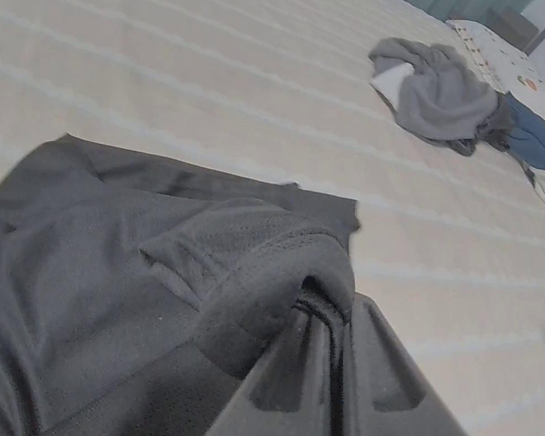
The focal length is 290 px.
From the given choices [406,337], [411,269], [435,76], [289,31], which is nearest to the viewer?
[406,337]

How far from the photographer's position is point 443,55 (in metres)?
0.380

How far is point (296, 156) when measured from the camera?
30.1 cm

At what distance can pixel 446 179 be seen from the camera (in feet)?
1.205

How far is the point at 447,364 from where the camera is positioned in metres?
0.238

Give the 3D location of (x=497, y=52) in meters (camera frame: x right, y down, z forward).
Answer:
(0.762, -0.545, 0.685)

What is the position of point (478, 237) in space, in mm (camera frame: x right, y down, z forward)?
(272, 39, 331)

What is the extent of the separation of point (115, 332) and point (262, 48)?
0.380m

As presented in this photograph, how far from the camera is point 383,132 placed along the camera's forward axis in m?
0.369

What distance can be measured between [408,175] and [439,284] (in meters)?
0.144

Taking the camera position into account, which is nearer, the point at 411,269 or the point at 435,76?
the point at 411,269

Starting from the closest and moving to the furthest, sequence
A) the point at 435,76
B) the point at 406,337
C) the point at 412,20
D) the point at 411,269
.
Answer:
the point at 406,337, the point at 411,269, the point at 435,76, the point at 412,20

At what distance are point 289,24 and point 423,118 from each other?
0.290m

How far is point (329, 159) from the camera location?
0.313 meters

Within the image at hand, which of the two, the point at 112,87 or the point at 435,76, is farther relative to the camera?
the point at 435,76

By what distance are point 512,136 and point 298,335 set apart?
635mm

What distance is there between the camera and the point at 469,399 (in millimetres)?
224

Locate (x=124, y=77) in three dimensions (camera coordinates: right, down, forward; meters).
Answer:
(-0.165, -0.139, 0.277)

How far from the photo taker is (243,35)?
377mm

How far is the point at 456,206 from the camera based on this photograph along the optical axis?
1.135 ft

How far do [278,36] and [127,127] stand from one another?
291 mm

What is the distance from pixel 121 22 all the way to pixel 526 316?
0.657 meters
